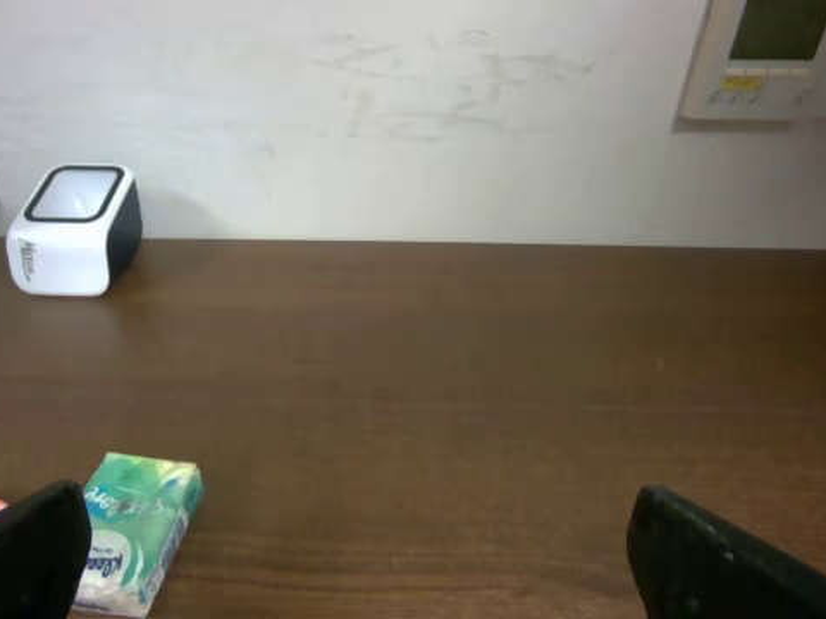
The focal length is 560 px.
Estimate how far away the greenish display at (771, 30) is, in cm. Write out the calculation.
Real size ≈ 8.2 cm
Opposite edges: (739, 30), (825, 30)
Size in pixels = 825 - 739 = 86 px
Distance = focal length · real size / size in pixels = 560 · 8.2 / 86 = 53.4 cm
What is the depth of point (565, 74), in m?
0.55
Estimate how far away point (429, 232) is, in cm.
63.6
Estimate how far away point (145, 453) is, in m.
0.34
